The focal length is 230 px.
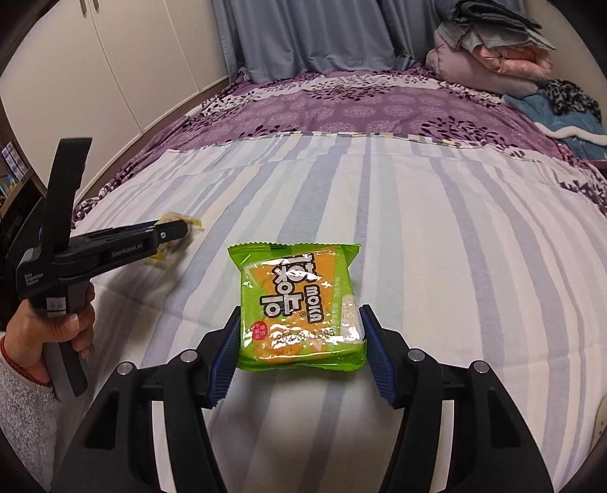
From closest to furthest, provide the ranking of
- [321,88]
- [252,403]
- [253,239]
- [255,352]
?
[255,352]
[252,403]
[253,239]
[321,88]

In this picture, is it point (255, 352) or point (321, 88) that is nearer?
point (255, 352)

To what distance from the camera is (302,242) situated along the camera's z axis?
197mm

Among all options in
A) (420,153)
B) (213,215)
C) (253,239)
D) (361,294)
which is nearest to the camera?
(361,294)

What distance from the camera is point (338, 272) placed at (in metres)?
0.121

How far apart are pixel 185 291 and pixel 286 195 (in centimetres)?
14.6

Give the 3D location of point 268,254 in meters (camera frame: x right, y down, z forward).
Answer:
(-0.020, 0.002, 0.133)

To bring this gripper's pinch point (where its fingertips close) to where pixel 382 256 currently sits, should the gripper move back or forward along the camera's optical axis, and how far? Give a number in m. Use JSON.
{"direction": "forward", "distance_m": 0.043}

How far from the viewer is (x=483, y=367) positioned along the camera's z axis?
0.185ft

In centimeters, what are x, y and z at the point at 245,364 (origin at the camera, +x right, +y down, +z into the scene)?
(-2.6, 5.3, 9.7)

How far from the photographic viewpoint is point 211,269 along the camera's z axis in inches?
7.80

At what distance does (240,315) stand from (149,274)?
0.541ft

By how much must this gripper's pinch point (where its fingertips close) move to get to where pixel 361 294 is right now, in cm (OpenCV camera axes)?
(3.9, -0.6, 2.5)

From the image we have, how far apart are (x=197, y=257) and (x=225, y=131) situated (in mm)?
610

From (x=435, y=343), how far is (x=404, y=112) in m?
0.650

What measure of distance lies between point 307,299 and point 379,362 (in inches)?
1.86

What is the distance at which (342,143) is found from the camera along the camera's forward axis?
1.440 feet

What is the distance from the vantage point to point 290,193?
25.7cm

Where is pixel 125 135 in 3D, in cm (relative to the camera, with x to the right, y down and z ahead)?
(-67.1, -43.1, 61.2)

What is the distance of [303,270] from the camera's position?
12.3 cm

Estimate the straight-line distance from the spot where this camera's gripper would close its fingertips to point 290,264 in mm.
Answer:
30

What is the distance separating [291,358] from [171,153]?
0.760m

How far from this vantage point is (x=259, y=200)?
0.262 metres

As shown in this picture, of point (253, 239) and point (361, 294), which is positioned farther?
point (253, 239)

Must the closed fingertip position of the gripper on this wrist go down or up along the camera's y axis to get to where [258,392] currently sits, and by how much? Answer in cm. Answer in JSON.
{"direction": "down", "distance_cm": 5.1}

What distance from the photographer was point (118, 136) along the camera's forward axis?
0.585m

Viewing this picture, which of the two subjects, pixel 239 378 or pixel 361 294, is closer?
pixel 239 378
